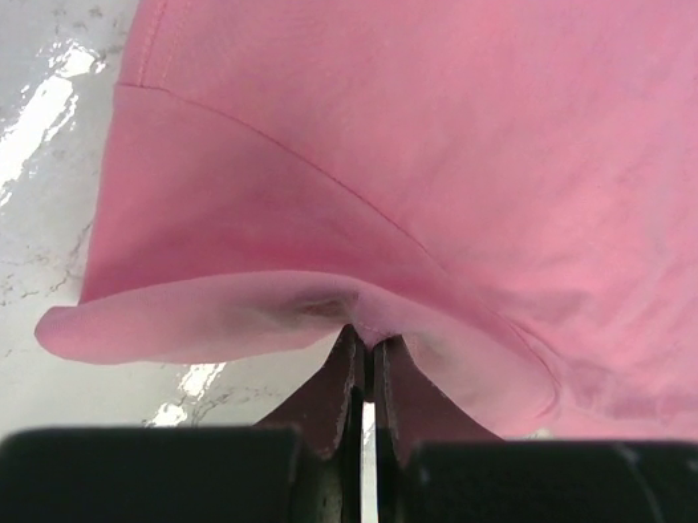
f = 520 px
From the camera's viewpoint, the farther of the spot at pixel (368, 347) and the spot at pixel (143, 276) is the spot at pixel (143, 276).
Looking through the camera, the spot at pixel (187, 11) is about 6.8 inches away.
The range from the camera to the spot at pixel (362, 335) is 5.2 inches.
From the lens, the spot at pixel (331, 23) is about 7.4 inches away.
